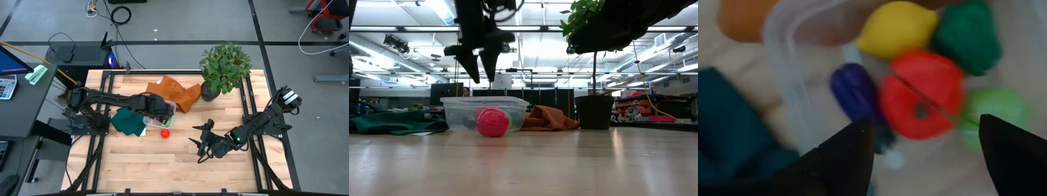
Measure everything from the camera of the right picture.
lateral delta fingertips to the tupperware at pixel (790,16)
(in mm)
82 mm to the left
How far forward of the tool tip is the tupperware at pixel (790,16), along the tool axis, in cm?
7.1 cm
